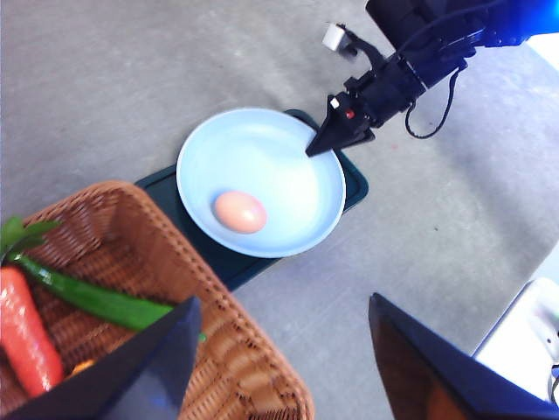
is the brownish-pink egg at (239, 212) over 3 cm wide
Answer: Yes
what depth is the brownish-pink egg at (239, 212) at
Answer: About 43.9 cm
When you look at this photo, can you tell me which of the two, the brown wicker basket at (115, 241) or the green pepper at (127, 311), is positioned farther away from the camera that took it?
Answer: The brown wicker basket
